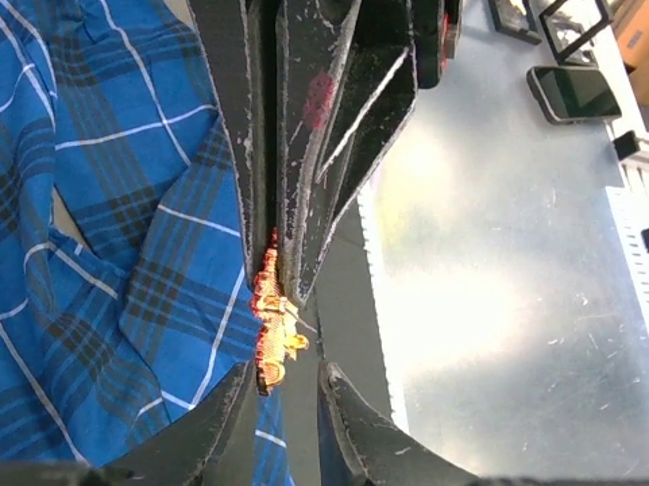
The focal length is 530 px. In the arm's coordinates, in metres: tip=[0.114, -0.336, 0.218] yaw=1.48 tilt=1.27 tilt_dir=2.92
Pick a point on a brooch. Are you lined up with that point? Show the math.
Brooch: at (274, 312)
Where the gripper would land if lowered vertically: (284, 375)
Error right in the image ~ -0.007 m
Error up in the image ~ 0.014 m
Image right, in the arm's axes = (cos(yaw), sin(yaw)) = (cos(1.48), sin(1.48)) = (0.091, 0.996)
Image up, in the arm's axes = (-sin(yaw), cos(yaw)) = (-0.996, 0.091)
Move = error right * image right + error up * image up = -0.007 * (0.091, 0.996) + 0.014 * (-0.996, 0.091) = (-0.015, -0.006) m
Target = tip + move = (0.114, -0.336) + (-0.015, -0.006) = (0.099, -0.342) m
Distance to move = sqrt((-0.015)**2 + (-0.006)**2) = 0.016 m
Lined up (within 0.02 m)? 0.016 < 0.02, so yes
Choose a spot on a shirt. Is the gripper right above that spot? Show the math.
Shirt: at (45, 251)
Where the gripper would land if lowered vertically: (284, 375)
Error right in the image ~ -0.081 m
Error up in the image ~ 0.098 m
Image right, in the arm's axes = (cos(yaw), sin(yaw)) = (cos(1.48), sin(1.48)) = (0.091, 0.996)
Image up, in the arm's axes = (-sin(yaw), cos(yaw)) = (-0.996, 0.091)
Move = error right * image right + error up * image up = -0.081 * (0.091, 0.996) + 0.098 * (-0.996, 0.091) = (-0.105, -0.072) m
Target = tip + move = (0.114, -0.336) + (-0.105, -0.072) = (0.009, -0.408) m
Distance to move = sqrt((-0.105)**2 + (-0.072)**2) = 0.127 m
Lined up (within 0.02 m)? 0.127 >= 0.02, so no
